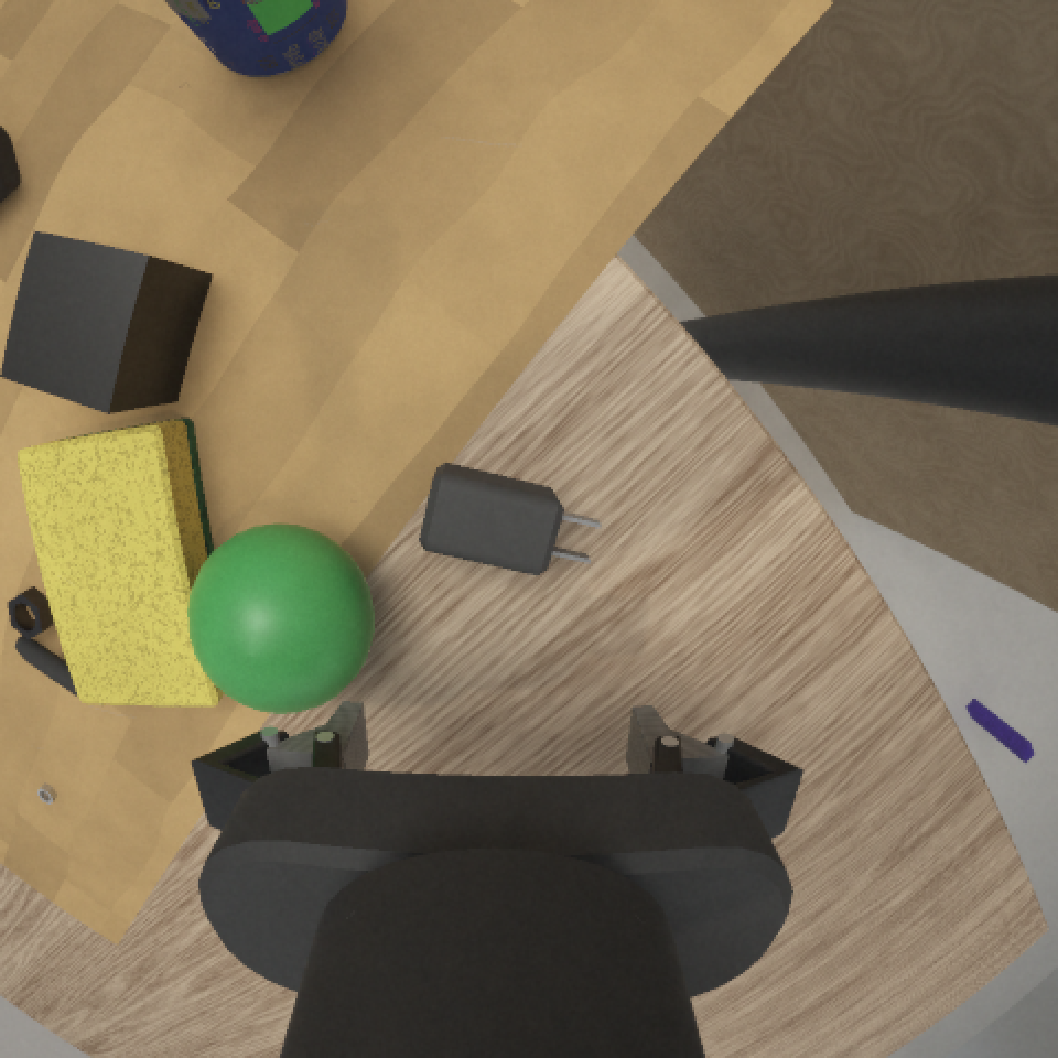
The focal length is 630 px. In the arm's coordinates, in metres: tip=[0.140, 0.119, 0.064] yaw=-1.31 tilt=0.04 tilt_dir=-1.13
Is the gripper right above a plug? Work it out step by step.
Plug: at (45, 662)
Spot straight below the gripper: (491, 638)
Error right in the image ≈ -0.197 m
Error up in the image ≈ -0.017 m
Image right, in the arm's axes = (cos(yaw), sin(yaw)) = (cos(-1.31), sin(-1.31)) = (0.258, -0.966)
Image up, in the arm's axes = (-sin(yaw), cos(yaw)) = (0.966, 0.258)
Move = error right × image right + error up × image up = -0.197 × (0.258, -0.966) + (-0.017) × (0.966, 0.258) = (-0.067, 0.186) m
Goal = tip + move = (0.140, 0.119) + (-0.067, 0.186) = (0.073, 0.305) m
Distance to move = √((-0.067)² + 0.186²) = 0.198 m
Lined up (within 0.02 m)? 0.198 ≥ 0.02, so no
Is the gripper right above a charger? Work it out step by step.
Charger: at (494, 521)
Spot straight below the gripper: (491, 638)
Error right in the image ≈ 0.000 m
Error up in the image ≈ 0.053 m
Image right, in the arm's axes = (cos(yaw), sin(yaw)) = (cos(-1.31), sin(-1.31)) = (0.258, -0.966)
Image up, in the arm's axes = (-sin(yaw), cos(yaw)) = (0.966, 0.258)
Move = error right × image right + error up × image up = 0.000 × (0.258, -0.966) + 0.053 × (0.966, 0.258) = (0.051, 0.014) m
Goal = tip + move = (0.140, 0.119) + (0.051, 0.014) = (0.191, 0.133) m
Distance to move = √(0.051² + 0.014²) = 0.053 m
Lined up (within 0.02 m)? 0.053 ≥ 0.02, so no
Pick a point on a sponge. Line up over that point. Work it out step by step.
Sponge: at (122, 558)
Spot straight below the gripper: (491, 638)
Error right in the image ≈ -0.130 m
Error up in the image ≈ 0.039 m
Image right, in the arm's axes = (cos(yaw), sin(yaw)) = (cos(-1.31), sin(-1.31)) = (0.258, -0.966)
Image up, in the arm's axes = (-sin(yaw), cos(yaw)) = (0.966, 0.258)
Move = error right × image right + error up × image up = -0.130 × (0.258, -0.966) + 0.039 × (0.966, 0.258) = (0.004, 0.136) m
Goal = tip + move = (0.140, 0.119) + (0.004, 0.136) = (0.144, 0.255) m
Distance to move = √(0.004² + 0.136²) = 0.136 m
Lined up before the move (within 0.02 m)? 0.136 ≥ 0.02, so no
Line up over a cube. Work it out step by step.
Cube: at (102, 325)
Spot straight below the gripper: (491, 638)
Error right in the image ≈ -0.118 m
Error up in the image ≈ 0.117 m
Image right, in the arm's axes = (cos(yaw), sin(yaw)) = (cos(-1.31), sin(-1.31)) = (0.258, -0.966)
Image up, in the arm's axes = (-sin(yaw), cos(yaw)) = (0.966, 0.258)
Move = error right × image right + error up × image up = -0.118 × (0.258, -0.966) + 0.117 × (0.966, 0.258) = (0.083, 0.144) m
Goal = tip + move = (0.140, 0.119) + (0.083, 0.144) = (0.223, 0.263) m
Distance to move = √(0.083² + 0.144²) = 0.166 m
Lined up before the move (within 0.02 m)? 0.166 ≥ 0.02, so no
